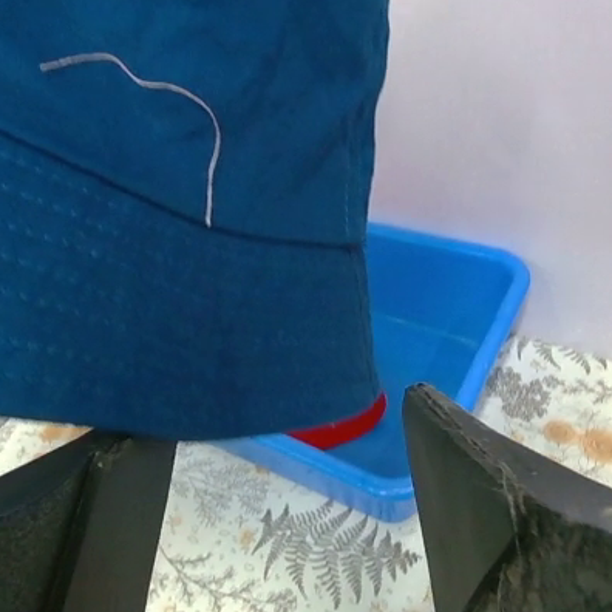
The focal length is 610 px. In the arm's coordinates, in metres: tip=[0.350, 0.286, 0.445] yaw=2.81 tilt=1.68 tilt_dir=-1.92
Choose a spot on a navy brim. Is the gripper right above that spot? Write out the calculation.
Navy brim: at (11, 286)
Going straight down, the gripper lands at: (298, 427)
Error right in the image ≈ -0.040 m
Error up in the image ≈ -0.014 m, after correcting for the viewing angle (in raw pixels, the point is above the landing spot)
Image right, in the arm's axes = (cos(yaw), sin(yaw)) = (cos(2.81), sin(2.81)) = (-0.946, 0.326)
Image up, in the arm's axes = (-sin(yaw), cos(yaw)) = (-0.326, -0.946)
Move = error right × image right + error up × image up = -0.040 × (-0.946, 0.326) + (-0.014) × (-0.326, -0.946) = (0.042, 0.000) m
Goal = tip + move = (0.350, 0.286) + (0.042, 0.000) = (0.392, 0.286) m
Distance to move = √(0.042² + 0.000²) = 0.042 m
Lined up (within 0.02 m)? 0.042 ≥ 0.02, so no
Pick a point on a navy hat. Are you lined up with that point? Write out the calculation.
Navy hat: at (110, 235)
Going straight down, the gripper lands at: (298, 427)
Error right in the image ≈ -0.027 m
Error up in the image ≈ 0.004 m
Image right, in the arm's axes = (cos(yaw), sin(yaw)) = (cos(2.81), sin(2.81)) = (-0.946, 0.326)
Image up, in the arm's axes = (-sin(yaw), cos(yaw)) = (-0.326, -0.946)
Move = error right × image right + error up × image up = -0.027 × (-0.946, 0.326) + 0.004 × (-0.326, -0.946) = (0.024, -0.013) m
Goal = tip + move = (0.350, 0.286) + (0.024, -0.013) = (0.374, 0.273) m
Distance to move = √(0.024² + (-0.013)²) = 0.027 m
Lined up (within 0.02 m)? 0.027 ≥ 0.02, so no
